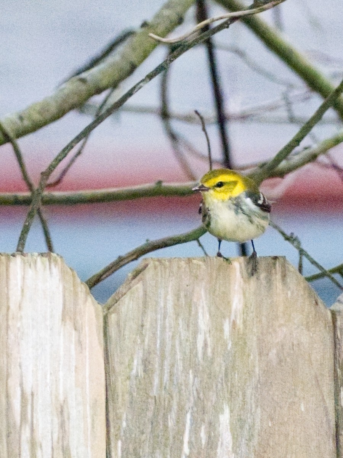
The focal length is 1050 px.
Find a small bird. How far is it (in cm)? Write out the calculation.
Pixel: (233, 208)
Edge pixels: (210, 170), (256, 268)
Span in the image = √((256 - 210)² + (268 - 170)²) = 108 px
True span ≈ 6.8 cm
Distance = focal length × true span / span in the image = 1050 × 6.8 / 108 = 66.1 cm
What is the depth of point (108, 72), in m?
0.650
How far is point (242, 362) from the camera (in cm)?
49.0
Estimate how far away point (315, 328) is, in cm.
50.2
